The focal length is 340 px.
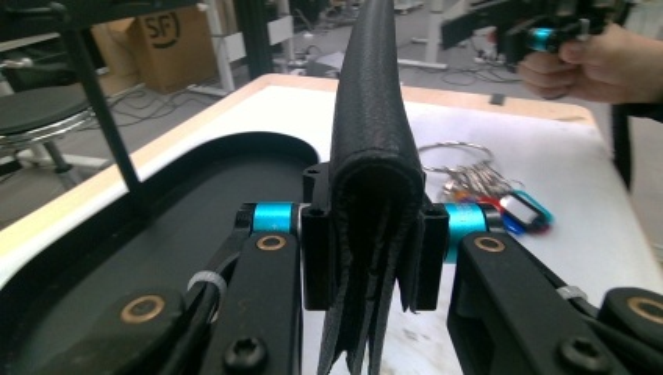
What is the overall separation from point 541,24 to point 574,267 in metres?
0.188

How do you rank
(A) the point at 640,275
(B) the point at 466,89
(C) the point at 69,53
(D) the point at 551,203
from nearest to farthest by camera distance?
(C) the point at 69,53, (A) the point at 640,275, (D) the point at 551,203, (B) the point at 466,89

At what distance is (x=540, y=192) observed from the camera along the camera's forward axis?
0.337m

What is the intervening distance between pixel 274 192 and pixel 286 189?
0.013 metres

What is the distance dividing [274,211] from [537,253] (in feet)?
0.864

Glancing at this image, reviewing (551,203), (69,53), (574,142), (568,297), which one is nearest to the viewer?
(568,297)

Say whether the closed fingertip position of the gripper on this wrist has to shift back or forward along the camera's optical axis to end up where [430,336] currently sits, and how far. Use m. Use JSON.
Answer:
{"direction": "forward", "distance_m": 0.106}

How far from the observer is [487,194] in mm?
311

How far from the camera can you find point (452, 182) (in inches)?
12.99

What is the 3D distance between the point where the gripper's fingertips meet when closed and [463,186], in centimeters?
24.0

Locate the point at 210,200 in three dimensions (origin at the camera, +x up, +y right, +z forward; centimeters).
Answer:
(-1.4, -12.3, 34.4)

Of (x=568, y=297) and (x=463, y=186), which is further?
(x=463, y=186)

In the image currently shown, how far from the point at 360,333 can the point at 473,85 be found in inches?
98.19

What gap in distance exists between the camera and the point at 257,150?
16.05 inches

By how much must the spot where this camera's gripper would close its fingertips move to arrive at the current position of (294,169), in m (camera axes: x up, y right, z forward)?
(0.027, -0.051, 0.265)

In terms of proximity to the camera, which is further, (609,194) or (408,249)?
(609,194)

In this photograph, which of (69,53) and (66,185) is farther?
(66,185)

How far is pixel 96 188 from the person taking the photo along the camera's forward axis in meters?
0.397

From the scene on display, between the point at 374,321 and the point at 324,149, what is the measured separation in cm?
34.1

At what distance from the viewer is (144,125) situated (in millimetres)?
1948

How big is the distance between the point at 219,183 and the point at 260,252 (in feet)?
1.040

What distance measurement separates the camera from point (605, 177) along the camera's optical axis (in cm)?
35.3

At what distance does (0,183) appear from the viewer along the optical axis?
152.9 centimetres

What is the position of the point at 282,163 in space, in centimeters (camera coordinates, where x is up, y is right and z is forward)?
(2.8, -5.7, 39.3)

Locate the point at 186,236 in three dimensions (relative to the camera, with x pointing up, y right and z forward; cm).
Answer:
(-4.4, -13.0, 30.4)

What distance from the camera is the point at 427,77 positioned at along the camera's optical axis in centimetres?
242.2

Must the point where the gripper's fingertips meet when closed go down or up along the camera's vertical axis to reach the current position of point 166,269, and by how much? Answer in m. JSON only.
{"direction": "down", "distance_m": 0.059}
